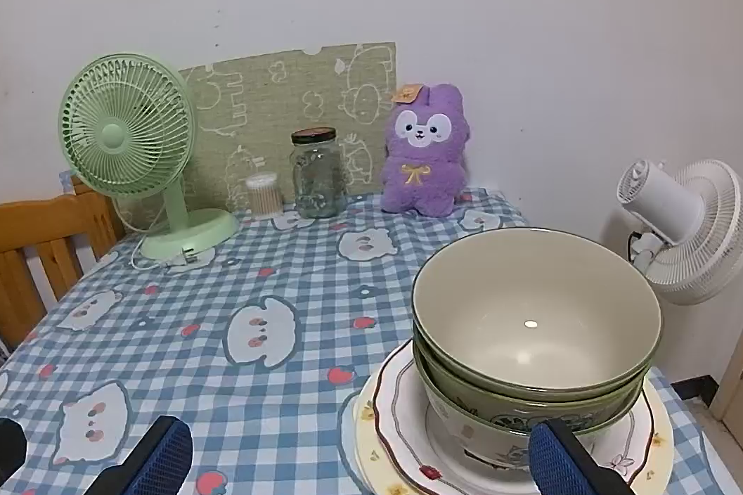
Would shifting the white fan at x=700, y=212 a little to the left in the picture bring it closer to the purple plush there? Yes
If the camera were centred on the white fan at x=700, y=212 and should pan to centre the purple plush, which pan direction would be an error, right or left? Right
